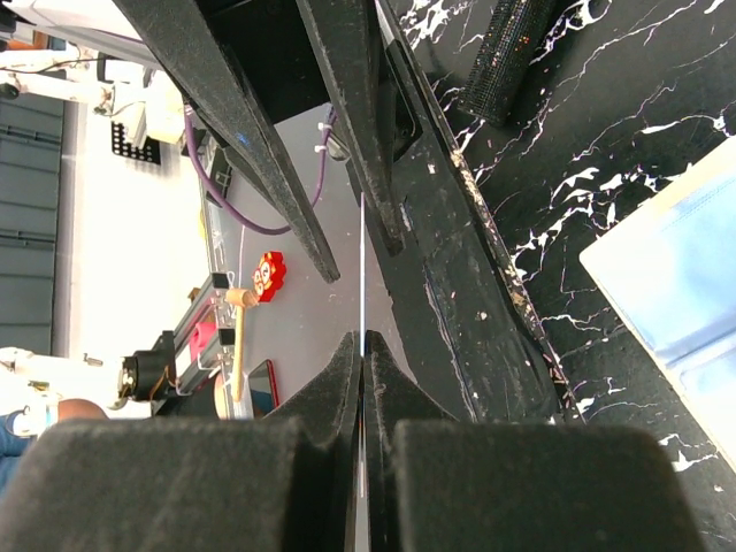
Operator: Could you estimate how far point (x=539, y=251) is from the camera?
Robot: 33 centimeters.
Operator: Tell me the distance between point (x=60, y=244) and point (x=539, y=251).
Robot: 241 centimeters.
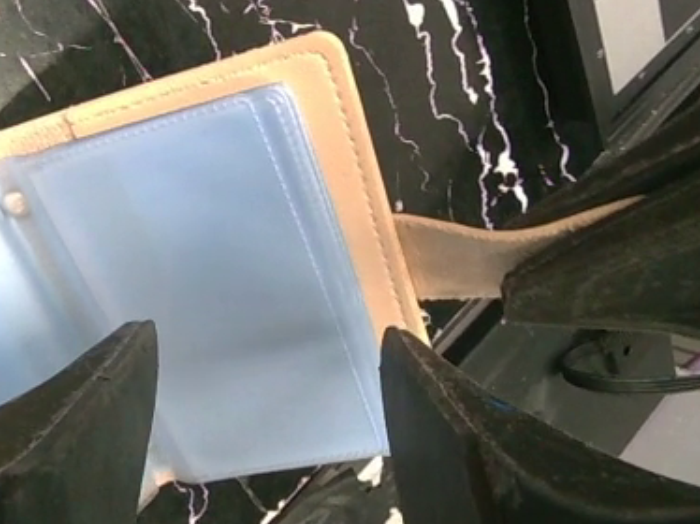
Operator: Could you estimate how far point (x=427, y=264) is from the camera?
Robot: 15 centimeters.
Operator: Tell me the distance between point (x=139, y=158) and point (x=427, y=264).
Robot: 6 centimeters.
